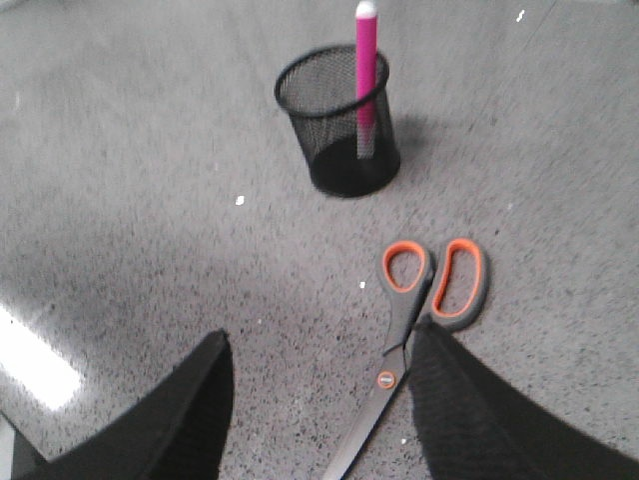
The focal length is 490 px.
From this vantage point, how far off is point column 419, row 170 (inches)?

16.5

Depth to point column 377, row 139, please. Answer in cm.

39.0

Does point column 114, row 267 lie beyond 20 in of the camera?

no

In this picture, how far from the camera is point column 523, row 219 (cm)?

36.4

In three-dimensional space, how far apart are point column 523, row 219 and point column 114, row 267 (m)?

0.341

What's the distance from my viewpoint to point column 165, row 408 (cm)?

8.0

